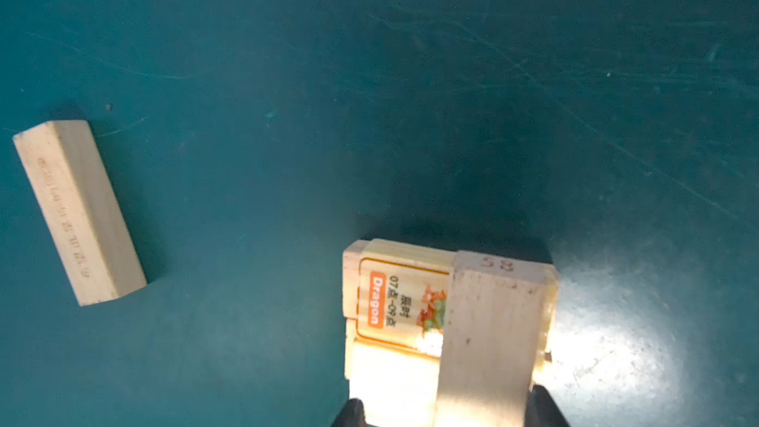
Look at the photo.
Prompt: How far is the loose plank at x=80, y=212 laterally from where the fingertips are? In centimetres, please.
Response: left: 14.8

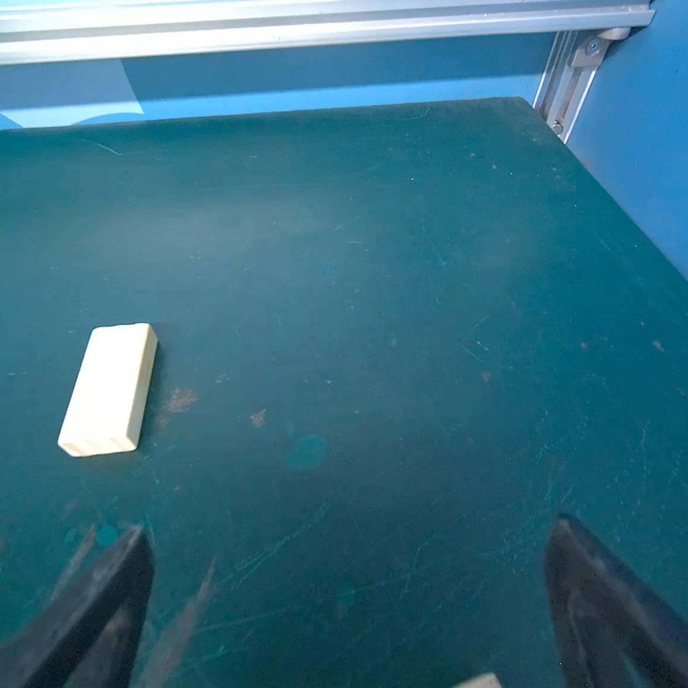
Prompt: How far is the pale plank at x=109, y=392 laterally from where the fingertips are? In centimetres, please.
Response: left: 10.0

